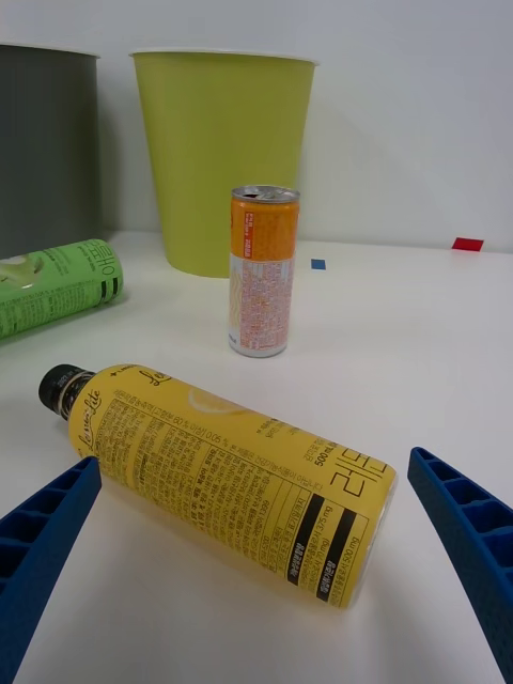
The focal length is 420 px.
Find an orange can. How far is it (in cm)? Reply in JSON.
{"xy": [262, 273], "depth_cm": 31.8}
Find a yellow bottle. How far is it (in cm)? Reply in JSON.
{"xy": [224, 481], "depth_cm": 18.0}
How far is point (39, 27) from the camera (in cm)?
52.5
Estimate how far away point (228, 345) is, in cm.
37.7
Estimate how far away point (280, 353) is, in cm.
37.0
